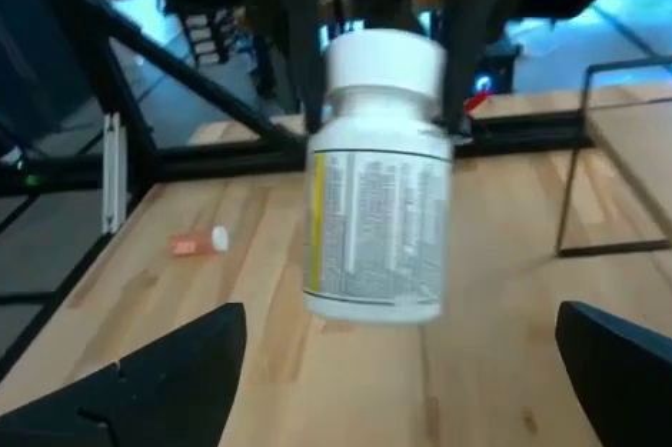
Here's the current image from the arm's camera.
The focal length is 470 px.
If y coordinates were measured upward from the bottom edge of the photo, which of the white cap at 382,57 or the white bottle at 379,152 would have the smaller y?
the white bottle

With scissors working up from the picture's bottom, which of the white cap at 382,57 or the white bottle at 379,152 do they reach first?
the white bottle

